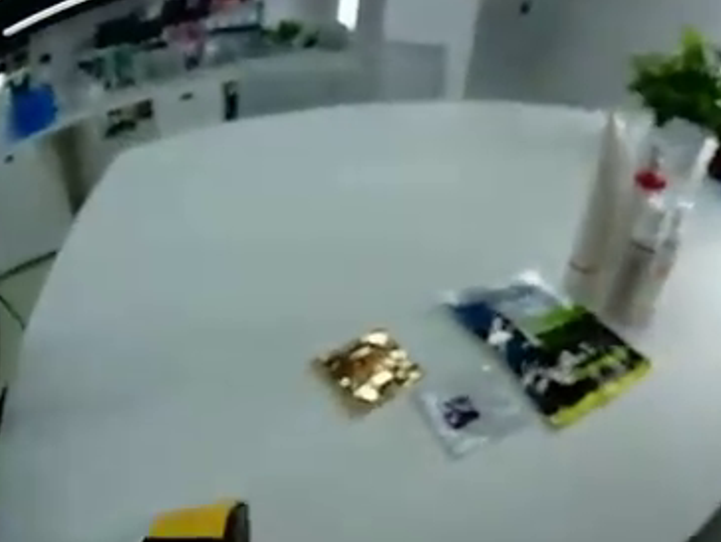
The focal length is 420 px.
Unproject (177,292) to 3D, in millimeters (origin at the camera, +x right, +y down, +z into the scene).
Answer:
(-190, 16, 406)

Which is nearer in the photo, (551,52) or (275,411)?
(275,411)

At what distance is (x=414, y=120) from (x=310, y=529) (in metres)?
0.933

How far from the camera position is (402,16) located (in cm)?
236.8

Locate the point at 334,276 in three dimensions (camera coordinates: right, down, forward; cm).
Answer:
(-2.5, 0.5, 41.2)

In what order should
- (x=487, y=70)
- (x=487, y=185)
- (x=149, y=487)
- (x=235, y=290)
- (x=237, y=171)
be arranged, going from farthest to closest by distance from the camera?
(x=487, y=70), (x=237, y=171), (x=487, y=185), (x=235, y=290), (x=149, y=487)

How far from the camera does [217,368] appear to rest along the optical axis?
31.7cm

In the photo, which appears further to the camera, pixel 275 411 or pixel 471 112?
pixel 471 112

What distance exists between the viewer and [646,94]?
829 millimetres

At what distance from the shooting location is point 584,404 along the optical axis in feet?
0.850

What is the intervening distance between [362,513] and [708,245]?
0.609m

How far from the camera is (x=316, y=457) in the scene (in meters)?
0.247

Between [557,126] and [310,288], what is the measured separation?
0.965 meters

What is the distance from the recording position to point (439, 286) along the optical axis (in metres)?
0.391

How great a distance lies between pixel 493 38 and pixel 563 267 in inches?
130.71

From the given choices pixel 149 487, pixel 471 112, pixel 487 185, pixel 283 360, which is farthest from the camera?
pixel 471 112

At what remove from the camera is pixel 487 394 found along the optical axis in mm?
279

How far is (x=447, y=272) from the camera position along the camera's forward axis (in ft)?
1.348

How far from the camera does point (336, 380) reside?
301 millimetres

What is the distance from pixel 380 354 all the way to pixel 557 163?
608 millimetres

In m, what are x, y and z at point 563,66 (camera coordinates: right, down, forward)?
(1.324, -1.523, 2.521)

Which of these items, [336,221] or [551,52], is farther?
[551,52]

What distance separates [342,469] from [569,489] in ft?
0.464
